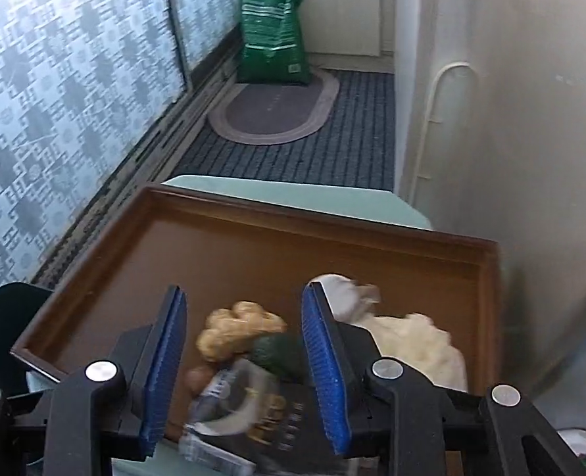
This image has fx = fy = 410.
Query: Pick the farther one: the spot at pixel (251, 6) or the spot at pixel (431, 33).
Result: Of the two, the spot at pixel (251, 6) and the spot at pixel (431, 33), the farther is the spot at pixel (251, 6).
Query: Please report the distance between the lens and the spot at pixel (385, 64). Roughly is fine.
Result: From where the picture was taken, the spot at pixel (385, 64) is about 139 centimetres away.
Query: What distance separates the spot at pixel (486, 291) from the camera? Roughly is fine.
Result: The spot at pixel (486, 291) appears at a camera distance of 24 centimetres.
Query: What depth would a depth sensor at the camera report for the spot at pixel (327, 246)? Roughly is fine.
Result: Seen from the camera, the spot at pixel (327, 246) lies at a depth of 28 centimetres.
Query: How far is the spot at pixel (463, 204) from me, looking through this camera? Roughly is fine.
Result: The estimated depth of the spot at pixel (463, 204) from the camera is 60 centimetres.
